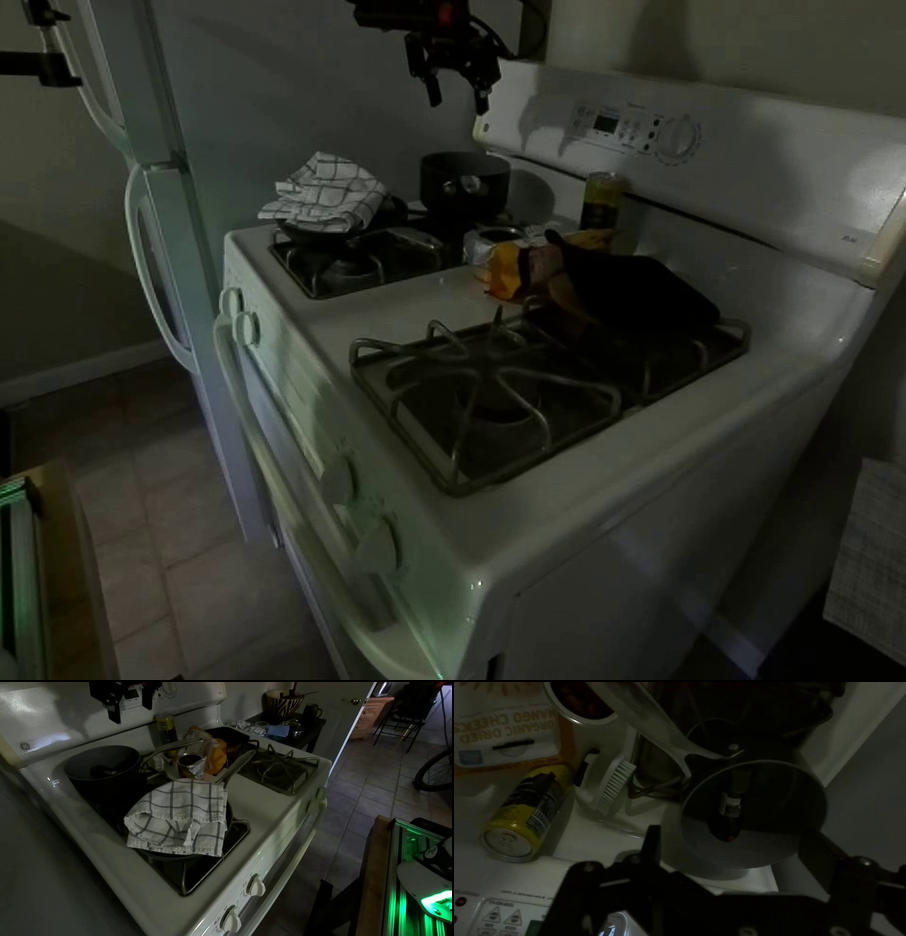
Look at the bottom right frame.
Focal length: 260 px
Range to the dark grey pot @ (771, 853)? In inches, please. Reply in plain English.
Roughly 14.6 inches from the viewpoint.
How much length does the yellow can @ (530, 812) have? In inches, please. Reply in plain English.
I'd guess 5.3 inches.
